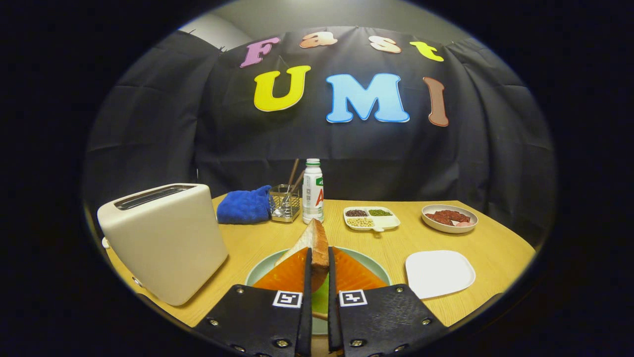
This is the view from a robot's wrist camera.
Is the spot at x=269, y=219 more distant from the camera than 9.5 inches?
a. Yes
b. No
a

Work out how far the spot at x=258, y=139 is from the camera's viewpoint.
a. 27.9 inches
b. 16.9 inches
a

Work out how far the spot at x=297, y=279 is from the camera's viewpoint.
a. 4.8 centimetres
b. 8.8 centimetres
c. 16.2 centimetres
b

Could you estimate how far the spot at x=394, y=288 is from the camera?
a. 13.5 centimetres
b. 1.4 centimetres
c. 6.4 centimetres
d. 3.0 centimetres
c

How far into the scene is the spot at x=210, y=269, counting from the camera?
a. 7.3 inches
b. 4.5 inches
a

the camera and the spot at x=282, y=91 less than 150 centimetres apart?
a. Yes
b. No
a

